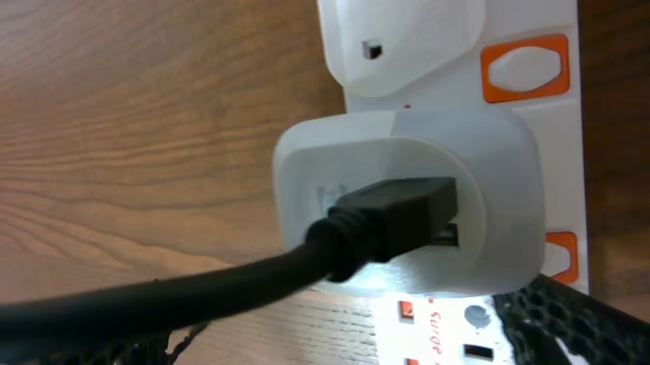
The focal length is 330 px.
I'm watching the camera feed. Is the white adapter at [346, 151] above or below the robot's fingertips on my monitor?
above
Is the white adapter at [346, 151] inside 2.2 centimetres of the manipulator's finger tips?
no
